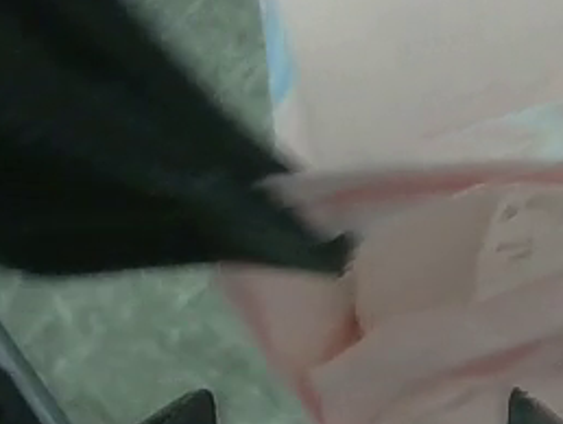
I want the one farther from the camera, point (276, 184) or point (14, 123).
I think point (276, 184).
I want the one farther from the camera, point (132, 300) or point (365, 291).
I think point (132, 300).
I want the one farther from the camera, point (262, 221) or point (110, 348).
I think point (110, 348).
Depth estimate for point (219, 237), please. Measure in mm.
It's roughly 186 millimeters from the lens.
Give an estimate of the distance between point (14, 123) and point (276, 184). Measure in mm.
Looks like 54 millimeters.
If you measured straight from point (365, 291) to point (219, 237) with a ruler, what would you get? Measure in mm.
That's roughly 75 millimeters.
